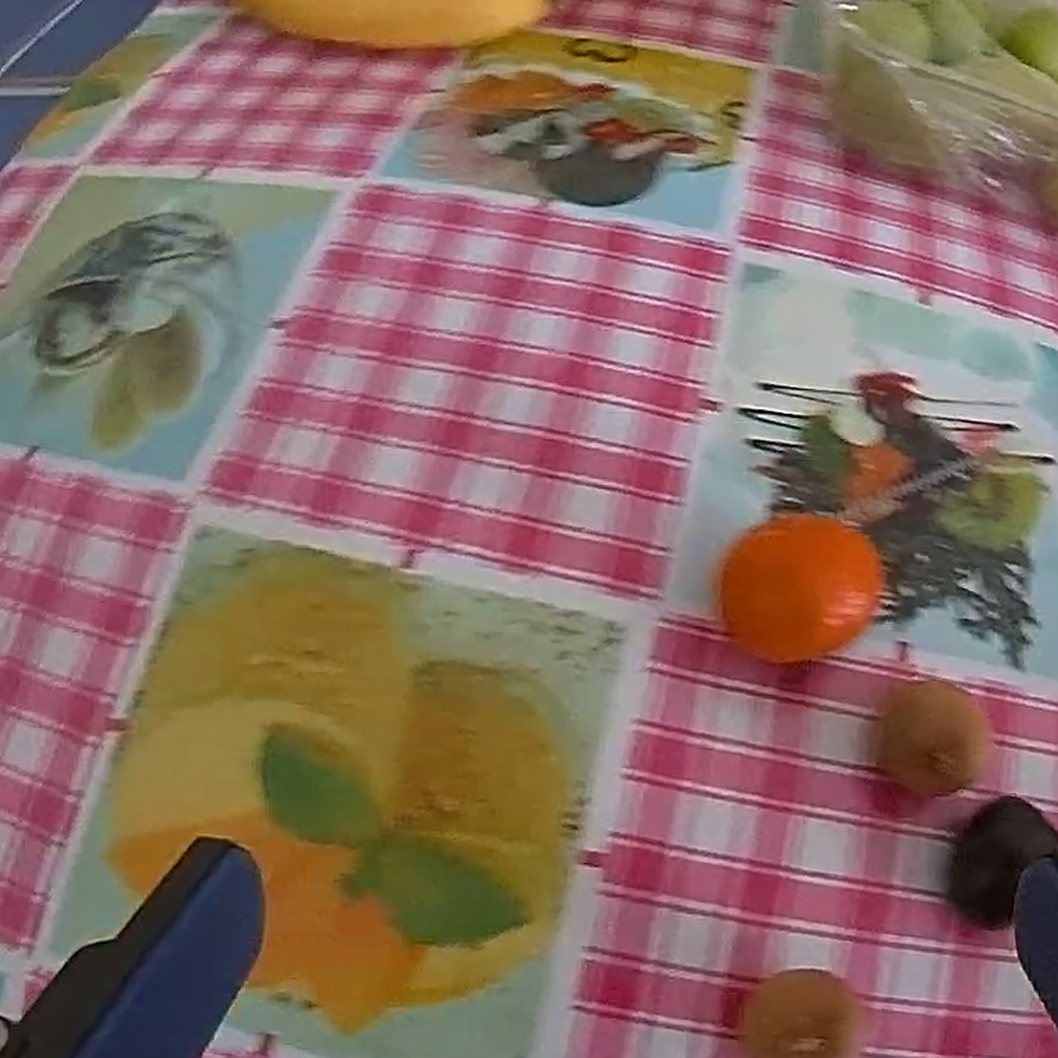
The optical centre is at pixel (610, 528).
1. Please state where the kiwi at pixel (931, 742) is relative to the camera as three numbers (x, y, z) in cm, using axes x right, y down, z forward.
[6.4, 3.5, 18.6]
